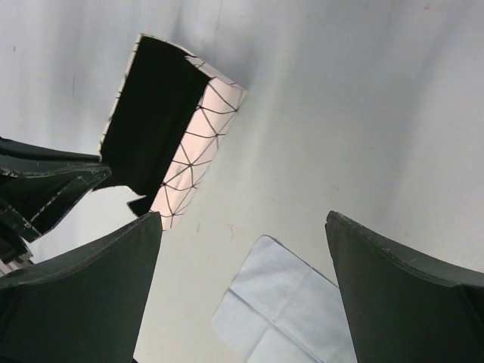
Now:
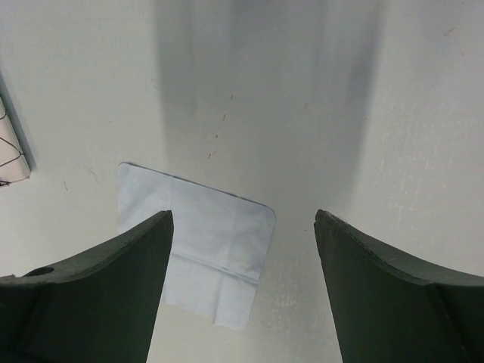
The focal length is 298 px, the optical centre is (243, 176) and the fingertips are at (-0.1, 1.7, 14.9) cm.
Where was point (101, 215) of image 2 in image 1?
[221, 266]
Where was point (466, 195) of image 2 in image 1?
out of view
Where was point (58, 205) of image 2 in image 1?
[182, 239]
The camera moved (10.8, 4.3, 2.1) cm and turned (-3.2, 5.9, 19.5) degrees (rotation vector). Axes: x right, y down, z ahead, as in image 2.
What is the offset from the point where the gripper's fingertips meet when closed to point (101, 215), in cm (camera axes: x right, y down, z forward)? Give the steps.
In image 1: (221, 266)
Lens distortion: small
Without the rotation = (221, 266) rotated by (3.2, -5.9, -19.5) degrees = (219, 256)
Parallax in x = 219 − 101 = 118 px
Pixels from centre = 219 − 243 = -24 px
Depth = (focal length × move right − pixels from centre × move ahead) / parallax = (298 × 10.8 − (-24) × 2.1) / 118 = (3218.4 − (-50.4)) / 118 = 3268.8 / 118 = 27.7 cm
Right of the camera ≈ -13.2 cm
Down from the camera ≈ 3.8 cm
From the fingertips = (right, down, depth) − fingertips = (-13.2, 3.8, 27.7) − (-0.1, 1.7, 14.9) = (-13.1, 2.1, 12.8) cm
If I closed now, would that point be between the fingertips? no
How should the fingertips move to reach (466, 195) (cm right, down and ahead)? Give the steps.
In image 1: out of view, so can't triangulate
Depth ≈ 17.3 cm
Right of the camera ≈ 13.3 cm
Down from the camera ≈ 1.2 cm
From the fingertips = (right, down, depth) − fingertips = (13.3, 1.2, 17.3) − (-0.1, 1.7, 14.9) = (13.4, -0.5, 2.4) cm
If I closed now, would that point be between the fingertips? no
